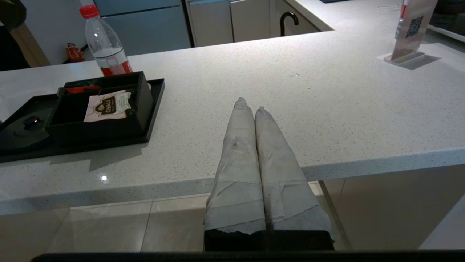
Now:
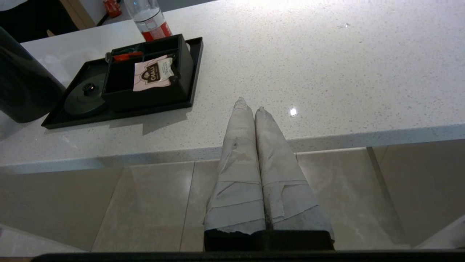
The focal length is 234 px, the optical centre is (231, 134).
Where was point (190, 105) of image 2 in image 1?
[146, 141]
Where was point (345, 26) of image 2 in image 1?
[295, 75]
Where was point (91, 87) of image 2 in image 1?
[35, 120]
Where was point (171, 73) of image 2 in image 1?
[128, 106]
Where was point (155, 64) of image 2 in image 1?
[112, 97]
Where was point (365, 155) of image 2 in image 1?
[323, 201]
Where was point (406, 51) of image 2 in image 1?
[346, 96]
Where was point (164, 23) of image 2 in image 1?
[126, 61]
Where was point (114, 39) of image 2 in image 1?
[70, 78]
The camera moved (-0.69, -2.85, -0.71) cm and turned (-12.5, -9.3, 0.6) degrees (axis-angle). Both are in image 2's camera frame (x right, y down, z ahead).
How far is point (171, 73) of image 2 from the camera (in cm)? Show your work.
In image 1: (128, 106)
Lens distortion: small
Without the rotation = (128, 106) rotated by (12.5, 9.3, -0.6) degrees = (166, 56)
Shift in y = 56 - 73 = -17 px
Pixels from centre = 56 - 134 = -78 px
Depth = (focal length · move down - pixels from centre · move ahead) / shift = (234 · (-2.85) - (-78) · (-0.71)) / (-17) = (-666.9 - 55.38) / (-17) = -722.28 / (-17) = 42.5 cm
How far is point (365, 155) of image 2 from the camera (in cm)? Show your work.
In image 1: (323, 201)
Lens distortion: small
Without the rotation = (323, 201) rotated by (12.5, 9.3, -0.6) degrees = (366, 150)
Shift in y = 150 - 155 = -5 px, too small to triangulate
Estimated depth ≈ 123.9 cm
